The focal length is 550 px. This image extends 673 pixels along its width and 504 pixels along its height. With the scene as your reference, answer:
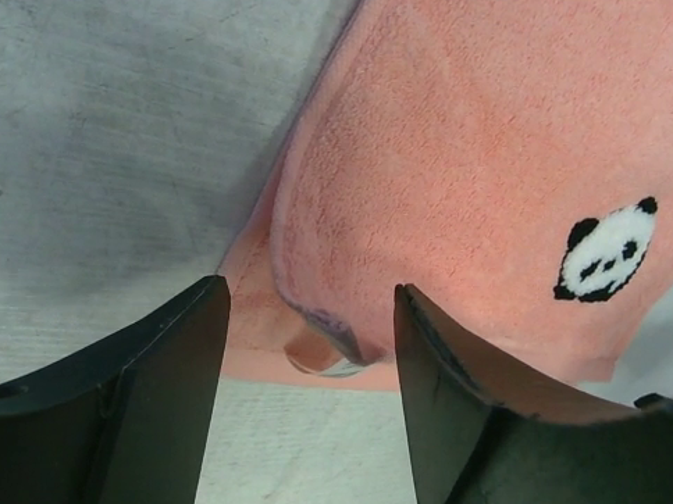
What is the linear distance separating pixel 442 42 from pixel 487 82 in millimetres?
24

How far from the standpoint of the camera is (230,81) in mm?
136

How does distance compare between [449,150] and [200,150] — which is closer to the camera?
[200,150]

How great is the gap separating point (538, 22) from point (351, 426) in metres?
0.184

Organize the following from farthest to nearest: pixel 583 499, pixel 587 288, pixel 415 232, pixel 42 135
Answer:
pixel 587 288, pixel 415 232, pixel 42 135, pixel 583 499

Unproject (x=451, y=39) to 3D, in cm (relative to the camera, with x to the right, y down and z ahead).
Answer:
(3.4, -6.3, 15.9)

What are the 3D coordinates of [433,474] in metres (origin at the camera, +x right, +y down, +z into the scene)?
(0.016, 0.037, 0.092)

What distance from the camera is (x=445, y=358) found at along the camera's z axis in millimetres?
92

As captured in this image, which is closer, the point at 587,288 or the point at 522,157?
the point at 522,157

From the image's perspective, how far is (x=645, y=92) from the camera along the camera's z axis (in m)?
0.208

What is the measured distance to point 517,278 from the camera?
0.237 meters

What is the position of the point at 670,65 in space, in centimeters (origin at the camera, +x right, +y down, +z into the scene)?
(12.9, -7.2, 20.8)

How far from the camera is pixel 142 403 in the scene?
0.277 feet

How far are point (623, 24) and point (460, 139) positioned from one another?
71 millimetres

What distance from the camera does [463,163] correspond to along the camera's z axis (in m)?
0.187

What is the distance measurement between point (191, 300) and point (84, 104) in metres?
0.052

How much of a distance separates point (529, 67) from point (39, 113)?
0.145m

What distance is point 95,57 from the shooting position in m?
0.119

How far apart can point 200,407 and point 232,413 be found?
0.094 metres

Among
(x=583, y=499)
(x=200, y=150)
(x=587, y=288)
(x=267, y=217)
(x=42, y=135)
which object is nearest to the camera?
(x=583, y=499)

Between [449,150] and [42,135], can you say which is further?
[449,150]

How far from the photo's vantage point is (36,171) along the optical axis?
12.8 centimetres

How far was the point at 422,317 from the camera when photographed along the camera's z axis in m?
0.113
